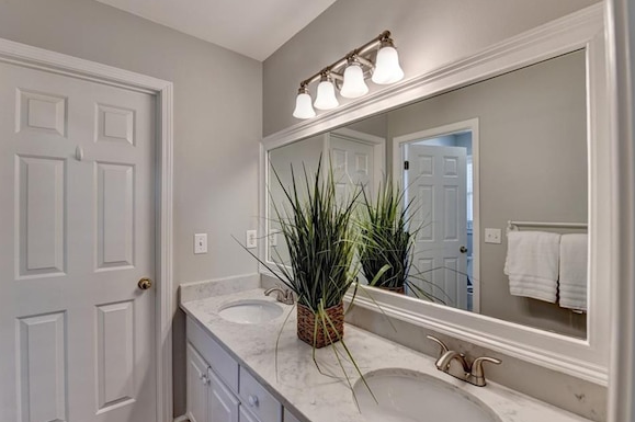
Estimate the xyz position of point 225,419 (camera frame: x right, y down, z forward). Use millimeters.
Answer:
(-372, 849, 1186)

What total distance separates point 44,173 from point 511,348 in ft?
6.50

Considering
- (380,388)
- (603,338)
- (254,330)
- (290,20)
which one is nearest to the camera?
(603,338)

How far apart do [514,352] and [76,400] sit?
1.92 metres

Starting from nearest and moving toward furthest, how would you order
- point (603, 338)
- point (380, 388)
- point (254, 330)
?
1. point (603, 338)
2. point (380, 388)
3. point (254, 330)

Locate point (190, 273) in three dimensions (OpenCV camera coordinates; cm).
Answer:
(-73, 36, 170)

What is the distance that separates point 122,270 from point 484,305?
1693 millimetres

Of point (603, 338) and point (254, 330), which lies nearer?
point (603, 338)

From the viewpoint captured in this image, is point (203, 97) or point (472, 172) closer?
point (472, 172)

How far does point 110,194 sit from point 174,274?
528 millimetres

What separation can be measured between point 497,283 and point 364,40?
1.12 m

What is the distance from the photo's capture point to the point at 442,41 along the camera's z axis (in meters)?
1.01

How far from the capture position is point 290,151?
5.94 feet

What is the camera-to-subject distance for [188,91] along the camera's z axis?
1.71m

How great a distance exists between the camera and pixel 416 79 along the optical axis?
3.53ft

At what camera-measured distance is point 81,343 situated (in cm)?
146

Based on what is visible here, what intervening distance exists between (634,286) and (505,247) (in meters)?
0.74

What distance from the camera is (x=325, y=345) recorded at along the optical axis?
111 centimetres

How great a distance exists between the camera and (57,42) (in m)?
1.37

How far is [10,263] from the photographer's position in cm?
132

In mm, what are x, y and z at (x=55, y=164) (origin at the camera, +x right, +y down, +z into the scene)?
(-1219, -213, 1404)

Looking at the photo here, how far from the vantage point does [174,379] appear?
1654 millimetres

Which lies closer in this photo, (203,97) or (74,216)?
(74,216)
